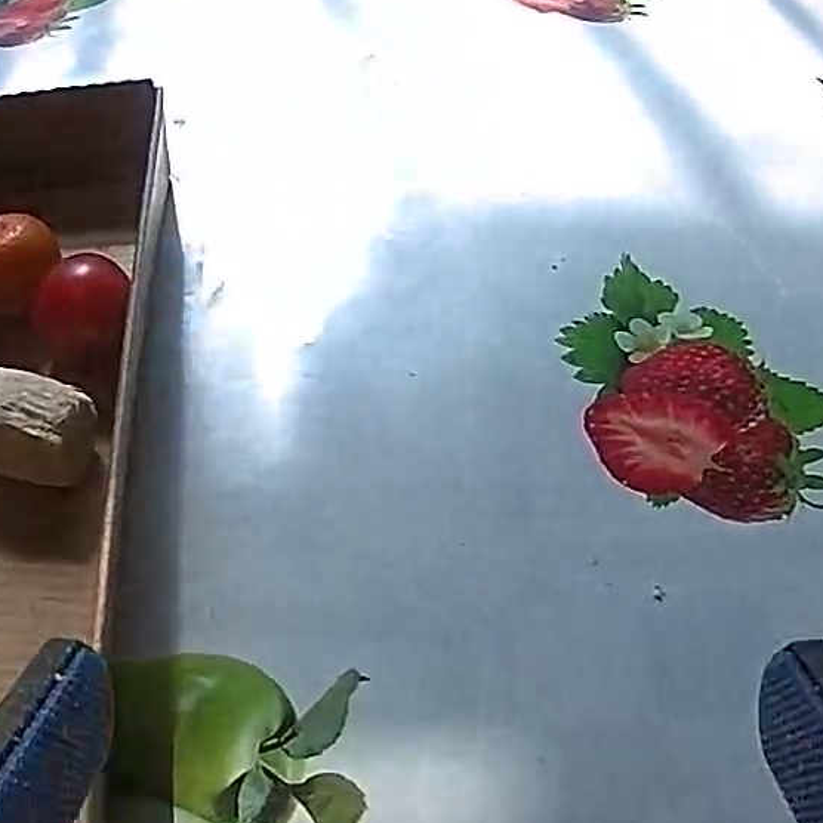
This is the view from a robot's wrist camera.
Is the red fruit at x=650, y=437 more than 2 inches in width? Answer: no
At what distance from the camera does the red tomato at x=83, y=298 appear? Answer: about 9 inches
